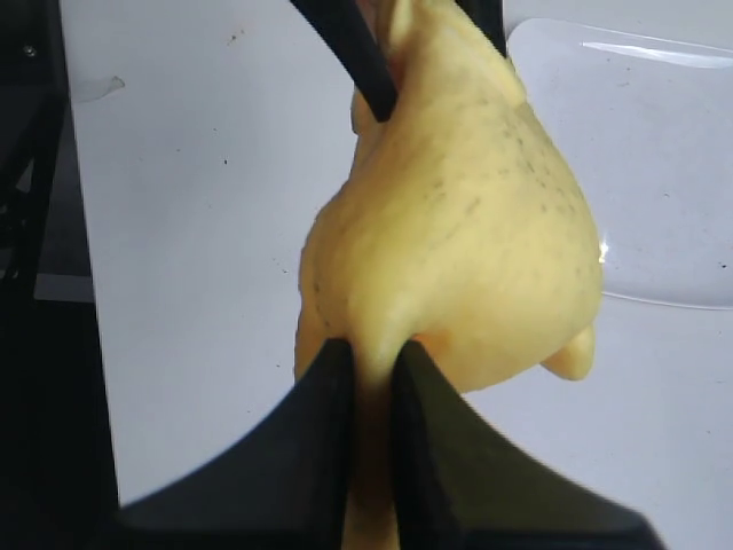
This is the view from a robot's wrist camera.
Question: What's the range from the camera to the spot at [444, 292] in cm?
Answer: Roughly 11.9 cm.

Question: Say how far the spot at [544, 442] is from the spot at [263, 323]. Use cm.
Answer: Roughly 21.6 cm.

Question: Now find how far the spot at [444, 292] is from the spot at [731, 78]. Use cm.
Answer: Roughly 48.3 cm.

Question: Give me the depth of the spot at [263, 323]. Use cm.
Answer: Roughly 41.4 cm.

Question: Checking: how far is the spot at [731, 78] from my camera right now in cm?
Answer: Roughly 47.5 cm.

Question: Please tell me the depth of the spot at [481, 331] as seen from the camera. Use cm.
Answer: Roughly 12.7 cm.

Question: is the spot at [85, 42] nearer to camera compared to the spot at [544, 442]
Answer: Nope.

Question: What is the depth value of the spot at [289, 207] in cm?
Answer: Roughly 43.9 cm.

